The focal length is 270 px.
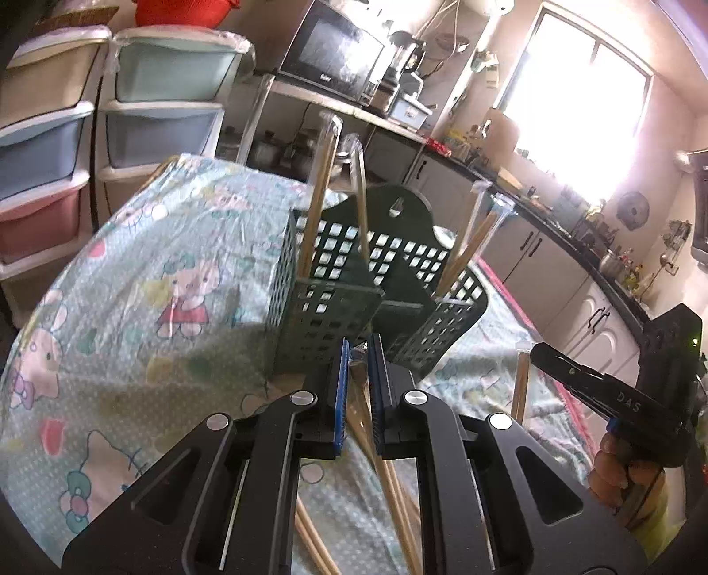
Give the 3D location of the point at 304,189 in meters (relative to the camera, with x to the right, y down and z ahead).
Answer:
(-0.106, -0.201, 0.564)

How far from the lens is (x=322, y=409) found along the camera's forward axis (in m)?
0.074

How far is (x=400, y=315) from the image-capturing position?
0.673 ft

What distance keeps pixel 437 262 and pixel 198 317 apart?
0.803ft

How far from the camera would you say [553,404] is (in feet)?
1.046

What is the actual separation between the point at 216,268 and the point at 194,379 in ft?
0.466

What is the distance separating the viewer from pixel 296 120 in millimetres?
1100

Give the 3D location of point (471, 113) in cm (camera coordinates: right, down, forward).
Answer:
(90.3, -128.1, 164.5)

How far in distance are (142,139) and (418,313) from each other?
659mm

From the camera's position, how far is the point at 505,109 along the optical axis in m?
1.581

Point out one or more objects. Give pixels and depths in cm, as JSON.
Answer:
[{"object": "dark green slotted utensil holder", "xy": [336, 310], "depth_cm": 18.4}]

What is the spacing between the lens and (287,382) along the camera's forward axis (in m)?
0.216

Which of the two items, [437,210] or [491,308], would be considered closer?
[491,308]

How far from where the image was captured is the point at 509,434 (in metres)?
0.058

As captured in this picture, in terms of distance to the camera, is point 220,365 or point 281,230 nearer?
point 220,365

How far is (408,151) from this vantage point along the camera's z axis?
1502 mm

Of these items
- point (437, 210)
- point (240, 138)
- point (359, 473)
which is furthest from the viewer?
point (437, 210)

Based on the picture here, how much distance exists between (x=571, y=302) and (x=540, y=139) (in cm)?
125.7
